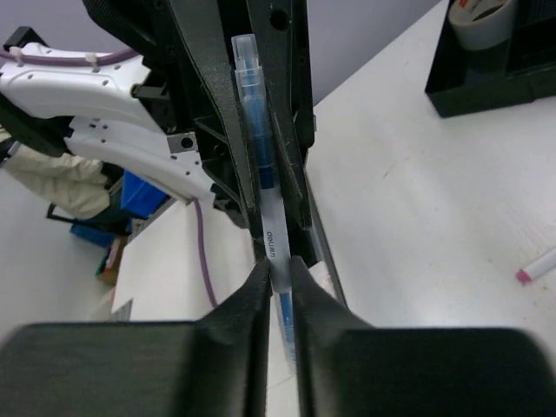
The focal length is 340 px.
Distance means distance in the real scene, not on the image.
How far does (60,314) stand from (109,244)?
536 millimetres

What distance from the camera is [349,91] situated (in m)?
0.618

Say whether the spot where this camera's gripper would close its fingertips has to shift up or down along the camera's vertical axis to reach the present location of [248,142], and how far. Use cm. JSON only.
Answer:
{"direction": "up", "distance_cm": 4.1}

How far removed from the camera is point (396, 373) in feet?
0.102

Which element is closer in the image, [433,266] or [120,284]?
[433,266]

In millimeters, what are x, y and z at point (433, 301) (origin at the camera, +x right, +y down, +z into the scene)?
(154, 90, 352)

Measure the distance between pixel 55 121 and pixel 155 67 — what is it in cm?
20.4

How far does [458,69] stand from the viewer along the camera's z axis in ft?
1.513

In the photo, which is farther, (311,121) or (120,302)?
(120,302)

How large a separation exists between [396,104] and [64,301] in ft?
7.600

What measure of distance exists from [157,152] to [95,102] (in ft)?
0.370

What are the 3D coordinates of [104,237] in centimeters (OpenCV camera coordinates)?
(-124.5, 16.4, 234.4)

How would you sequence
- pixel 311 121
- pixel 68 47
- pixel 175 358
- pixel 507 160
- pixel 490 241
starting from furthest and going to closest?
pixel 68 47, pixel 507 160, pixel 490 241, pixel 311 121, pixel 175 358

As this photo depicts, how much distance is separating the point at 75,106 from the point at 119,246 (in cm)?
204.7

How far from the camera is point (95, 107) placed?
0.335 metres

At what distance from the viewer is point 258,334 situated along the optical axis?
71 millimetres

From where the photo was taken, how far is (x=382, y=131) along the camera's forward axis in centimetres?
51.5

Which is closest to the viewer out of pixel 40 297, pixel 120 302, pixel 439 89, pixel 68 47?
pixel 439 89

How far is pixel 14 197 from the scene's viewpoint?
209.8cm

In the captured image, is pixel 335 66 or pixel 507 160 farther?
pixel 335 66

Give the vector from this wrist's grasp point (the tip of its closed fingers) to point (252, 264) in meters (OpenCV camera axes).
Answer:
(-0.052, 0.066, 0.416)

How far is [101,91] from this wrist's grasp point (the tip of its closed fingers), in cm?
26.8

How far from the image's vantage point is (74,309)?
2.122 m

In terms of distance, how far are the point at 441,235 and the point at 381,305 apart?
0.103 m

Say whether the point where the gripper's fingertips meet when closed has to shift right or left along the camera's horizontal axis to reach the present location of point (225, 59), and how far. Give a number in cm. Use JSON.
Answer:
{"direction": "left", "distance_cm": 2.1}

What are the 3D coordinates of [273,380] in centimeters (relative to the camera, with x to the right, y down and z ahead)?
(-1.5, 21.2, 43.1)

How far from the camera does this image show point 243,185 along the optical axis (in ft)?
0.365
